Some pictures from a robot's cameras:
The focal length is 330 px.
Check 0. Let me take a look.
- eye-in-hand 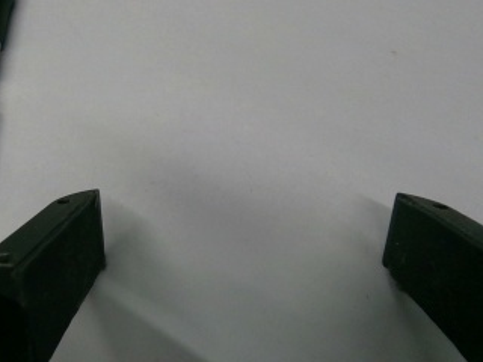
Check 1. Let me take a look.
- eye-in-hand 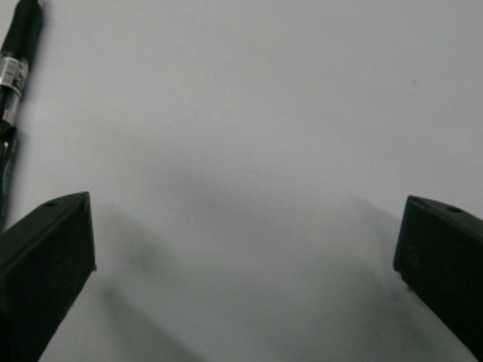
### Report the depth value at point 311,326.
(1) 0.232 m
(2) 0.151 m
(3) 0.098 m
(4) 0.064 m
3

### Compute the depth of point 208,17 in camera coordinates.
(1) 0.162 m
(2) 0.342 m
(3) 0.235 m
1

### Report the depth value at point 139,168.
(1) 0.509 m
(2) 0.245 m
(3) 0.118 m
3

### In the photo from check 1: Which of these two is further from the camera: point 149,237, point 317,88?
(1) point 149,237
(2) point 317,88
2

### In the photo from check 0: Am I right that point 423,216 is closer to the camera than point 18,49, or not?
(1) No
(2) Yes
2

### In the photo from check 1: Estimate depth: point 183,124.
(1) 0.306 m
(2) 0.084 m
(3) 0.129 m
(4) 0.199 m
3

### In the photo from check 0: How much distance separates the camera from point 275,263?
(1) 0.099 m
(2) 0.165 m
1

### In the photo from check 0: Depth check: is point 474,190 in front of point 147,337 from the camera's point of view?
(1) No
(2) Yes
1

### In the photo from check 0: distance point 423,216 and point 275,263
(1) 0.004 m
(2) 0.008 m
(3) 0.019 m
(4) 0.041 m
4

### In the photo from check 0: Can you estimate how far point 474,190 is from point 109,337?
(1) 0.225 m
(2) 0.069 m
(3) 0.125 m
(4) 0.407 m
3

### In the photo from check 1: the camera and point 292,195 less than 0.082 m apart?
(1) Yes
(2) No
2

